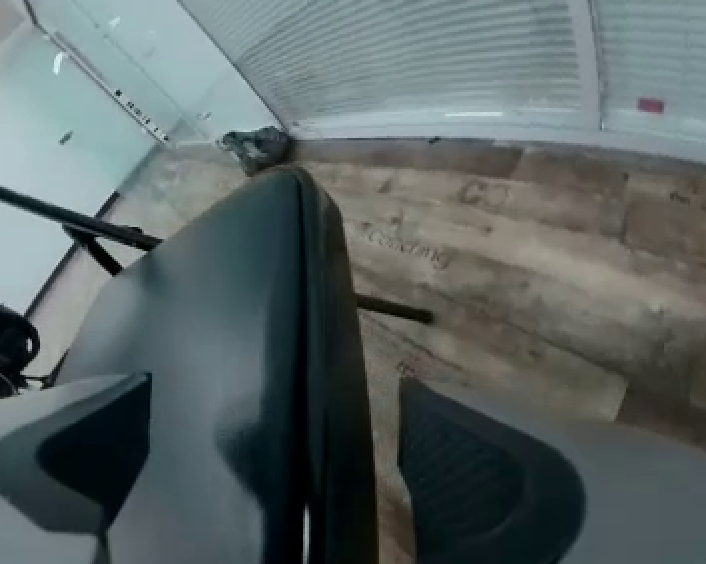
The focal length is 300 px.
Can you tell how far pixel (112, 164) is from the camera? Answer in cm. 280.8 cm
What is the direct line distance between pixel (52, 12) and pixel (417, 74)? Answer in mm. 2979 mm
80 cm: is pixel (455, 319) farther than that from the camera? no
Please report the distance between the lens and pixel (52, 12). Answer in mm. 1000 mm
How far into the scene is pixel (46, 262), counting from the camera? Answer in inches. 102.2 in
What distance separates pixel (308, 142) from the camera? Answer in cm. 113.3 cm
